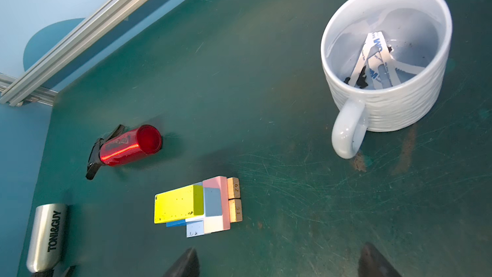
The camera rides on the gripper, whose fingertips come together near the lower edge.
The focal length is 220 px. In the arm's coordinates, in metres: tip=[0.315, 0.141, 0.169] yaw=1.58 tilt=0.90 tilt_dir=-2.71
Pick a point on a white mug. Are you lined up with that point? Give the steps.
White mug: at (401, 8)
Where the gripper would land if lowered straight down: (340, 230)
Gap right in the image ≈ 0.082 m
Gap up in the image ≈ 0.174 m
Image right, in the arm's axes = (cos(yaw), sin(yaw)) = (cos(1.58), sin(1.58)) = (-0.009, 1.000)
Image up, in the arm's axes = (-sin(yaw), cos(yaw)) = (-1.000, -0.009)
Move = gap right × image right + gap up × image up = 0.082 × (-0.009, 1.000) + 0.174 × (-1.000, -0.009) = (-0.175, 0.080) m
Goal = tip + move = (0.315, 0.141) + (-0.175, 0.080) = (0.140, 0.221) m
Distance to move = √((-0.175)² + 0.080²) = 0.192 m
Lined up (within 0.02 m)? 0.192 ≥ 0.02, so no
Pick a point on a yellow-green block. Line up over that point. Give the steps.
Yellow-green block: at (179, 203)
Where the gripper would land if lowered straight down: (340, 230)
Gap right in the image ≈ -0.152 m
Gap up in the image ≈ 0.026 m
Image right, in the arm's axes = (cos(yaw), sin(yaw)) = (cos(1.58), sin(1.58)) = (-0.009, 1.000)
Image up, in the arm's axes = (-sin(yaw), cos(yaw)) = (-1.000, -0.009)
Move = gap right × image right + gap up × image up = -0.152 × (-0.009, 1.000) + 0.026 × (-1.000, -0.009) = (-0.025, -0.152) m
Goal = tip + move = (0.315, 0.141) + (-0.025, -0.152) = (0.290, -0.011) m
Distance to move = √((-0.025)² + (-0.152)²) = 0.154 m
Lined up before moving (within 0.02 m)? 0.154 ≥ 0.02, so no
